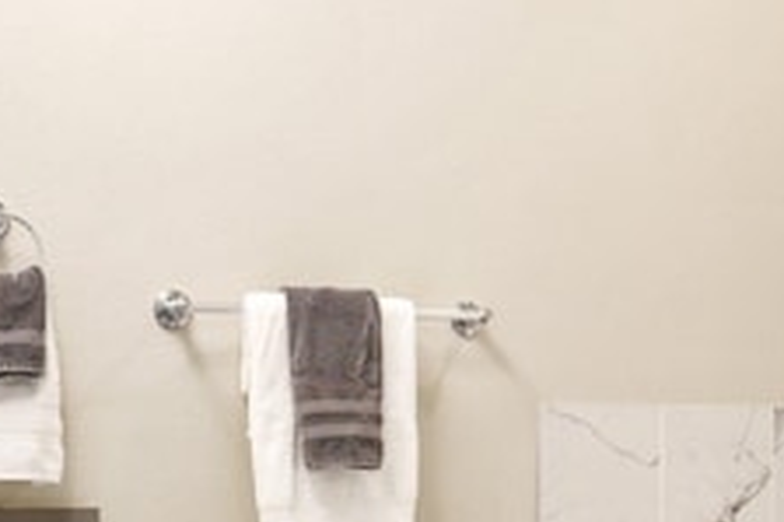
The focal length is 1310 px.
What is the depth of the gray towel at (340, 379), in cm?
232.8
